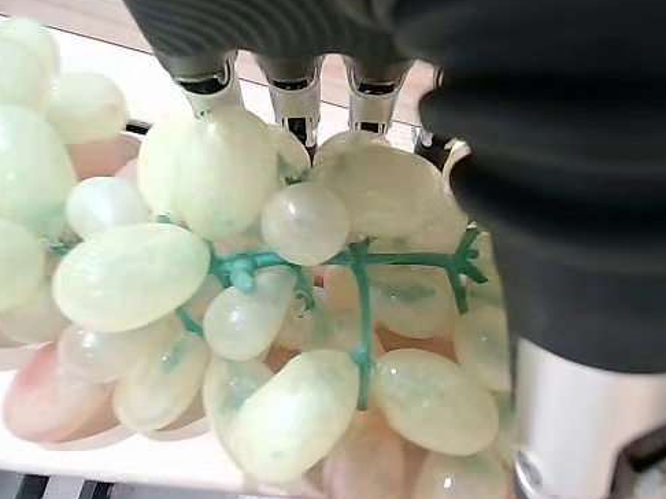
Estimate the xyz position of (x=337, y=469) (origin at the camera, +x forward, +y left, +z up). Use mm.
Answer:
(113, -1, -60)

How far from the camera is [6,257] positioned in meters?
0.10

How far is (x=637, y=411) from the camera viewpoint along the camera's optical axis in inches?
2.43

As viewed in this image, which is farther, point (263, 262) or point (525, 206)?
point (263, 262)

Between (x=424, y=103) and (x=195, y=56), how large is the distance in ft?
0.19

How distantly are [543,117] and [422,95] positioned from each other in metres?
0.02

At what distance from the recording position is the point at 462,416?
0.350 feet

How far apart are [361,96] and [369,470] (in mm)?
105

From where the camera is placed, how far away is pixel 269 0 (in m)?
0.07

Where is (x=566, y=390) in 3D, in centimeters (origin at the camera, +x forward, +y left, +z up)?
(6.4, -3.6, -2.1)

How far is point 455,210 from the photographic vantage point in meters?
0.12

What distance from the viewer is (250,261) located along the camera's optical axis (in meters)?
0.11

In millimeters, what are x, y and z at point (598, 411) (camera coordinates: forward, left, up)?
(63, -40, -25)

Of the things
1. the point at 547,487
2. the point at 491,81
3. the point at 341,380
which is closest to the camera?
the point at 491,81

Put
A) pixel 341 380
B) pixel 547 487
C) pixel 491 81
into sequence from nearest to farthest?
pixel 491 81 < pixel 547 487 < pixel 341 380

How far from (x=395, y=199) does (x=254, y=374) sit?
0.201 ft

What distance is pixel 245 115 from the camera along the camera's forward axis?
104 millimetres

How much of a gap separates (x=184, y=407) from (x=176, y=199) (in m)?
0.07

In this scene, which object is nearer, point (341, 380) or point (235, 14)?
point (235, 14)

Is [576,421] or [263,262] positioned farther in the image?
[263,262]

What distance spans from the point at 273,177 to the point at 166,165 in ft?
0.10

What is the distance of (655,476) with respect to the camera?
71 mm

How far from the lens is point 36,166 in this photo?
0.386 ft
